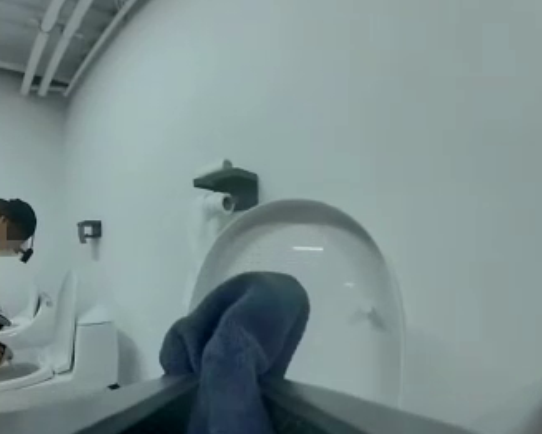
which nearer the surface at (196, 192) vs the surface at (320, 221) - The surface at (320, 221)
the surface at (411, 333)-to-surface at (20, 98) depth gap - 115cm
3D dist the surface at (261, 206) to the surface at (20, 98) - 281cm
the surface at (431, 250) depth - 44cm
